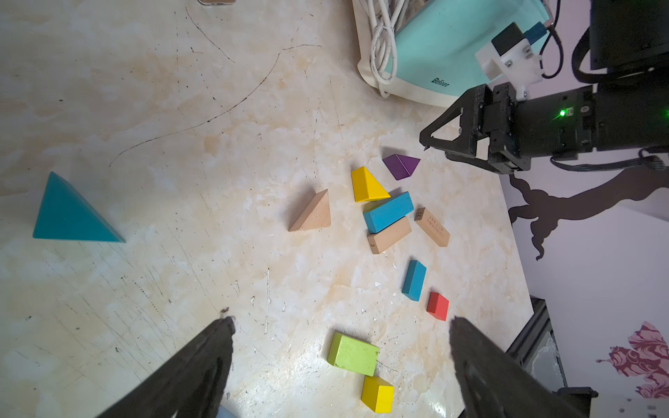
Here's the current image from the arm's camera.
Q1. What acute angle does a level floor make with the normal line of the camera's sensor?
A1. About 56°

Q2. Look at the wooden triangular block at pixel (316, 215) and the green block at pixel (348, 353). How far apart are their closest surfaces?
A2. About 4.5 in

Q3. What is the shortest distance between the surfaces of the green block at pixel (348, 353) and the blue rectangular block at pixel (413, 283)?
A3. About 3.3 in

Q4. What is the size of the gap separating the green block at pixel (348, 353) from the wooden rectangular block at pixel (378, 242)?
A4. About 3.9 in

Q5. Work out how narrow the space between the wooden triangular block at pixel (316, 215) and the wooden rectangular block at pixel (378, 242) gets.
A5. About 3.1 in

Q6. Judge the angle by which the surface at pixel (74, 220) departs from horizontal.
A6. About 4°

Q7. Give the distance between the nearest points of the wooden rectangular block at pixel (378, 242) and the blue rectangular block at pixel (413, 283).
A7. About 1.6 in

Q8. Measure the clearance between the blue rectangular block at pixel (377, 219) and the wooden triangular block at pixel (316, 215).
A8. About 2.9 in

